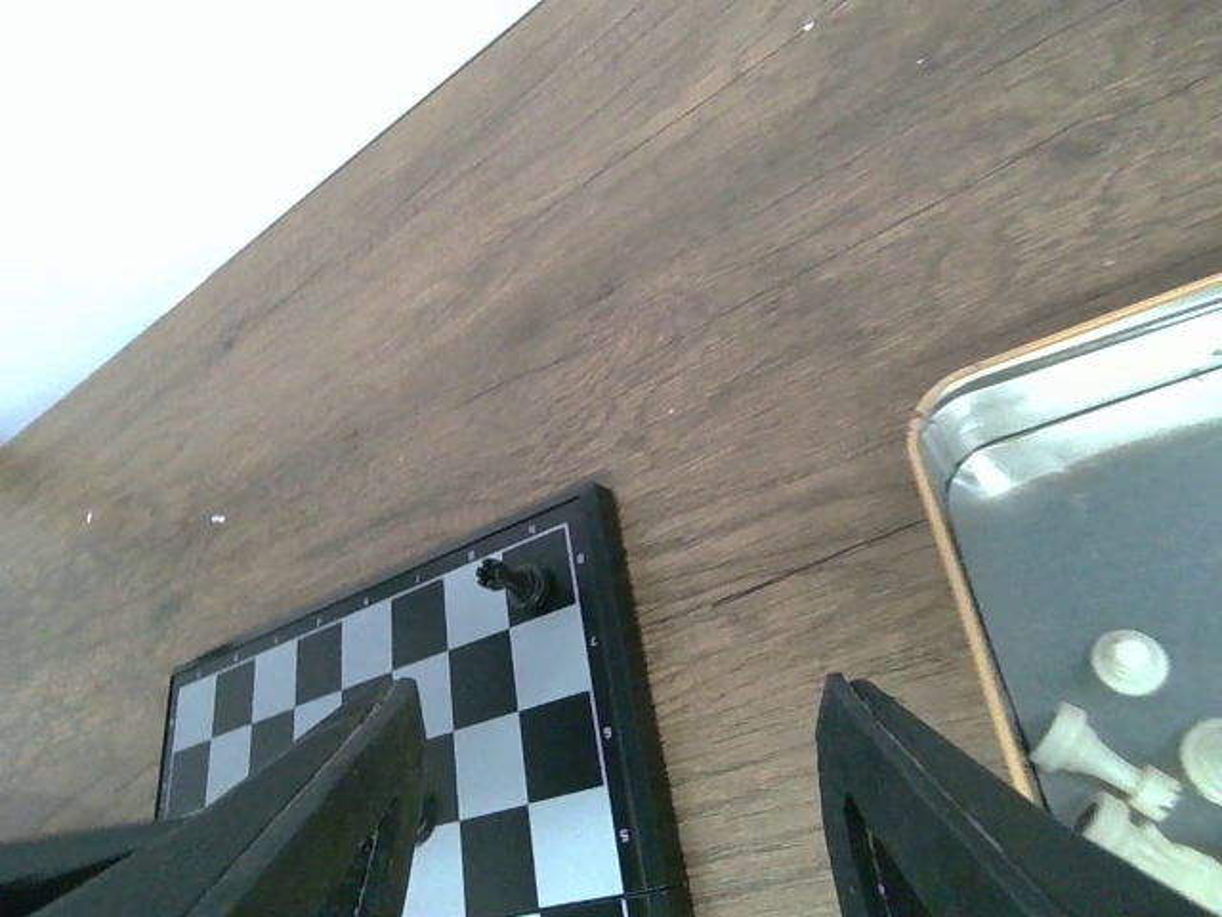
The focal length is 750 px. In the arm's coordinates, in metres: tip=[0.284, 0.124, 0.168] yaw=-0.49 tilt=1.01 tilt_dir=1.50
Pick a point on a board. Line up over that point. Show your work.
Board: at (554, 816)
Where the gripper would land: (913, 773)
Gap right in the image: about -0.115 m
Gap up in the image: about -0.012 m
Image right, in the arm's axes = (cos(yaw), sin(yaw)) = (cos(-0.49), sin(-0.49)) = (0.882, -0.471)
Image up, in the arm's axes = (-sin(yaw), cos(yaw)) = (0.471, 0.882)
Move = gap right * image right + gap up * image up = -0.115 * (0.882, -0.471) + (-0.012) * (0.471, 0.882) = (-0.107, 0.044) m
Goal = tip + move = (0.284, 0.124) + (-0.107, 0.044) = (0.177, 0.168) m
Distance to move = sqrt((-0.107)^2 + 0.044^2) = 0.116 m
Lined up already (within 0.02 m)? 0.116 >= 0.02, so no
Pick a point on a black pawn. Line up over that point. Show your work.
Black pawn: at (527, 583)
Where the gripper would land: (913, 773)
Gap right in the image: about -0.121 m
Gap up in the image: about 0.067 m
Image right, in the arm's axes = (cos(yaw), sin(yaw)) = (cos(-0.49), sin(-0.49)) = (0.882, -0.471)
Image up, in the arm's axes = (-sin(yaw), cos(yaw)) = (0.471, 0.882)
Move = gap right * image right + gap up * image up = -0.121 * (0.882, -0.471) + 0.067 * (0.471, 0.882) = (-0.075, 0.116) m
Goal = tip + move = (0.284, 0.124) + (-0.075, 0.116) = (0.209, 0.240) m
Distance to move = sqrt((-0.075)^2 + 0.116^2) = 0.138 m
Lined up already (within 0.02 m)? 0.138 >= 0.02, so no
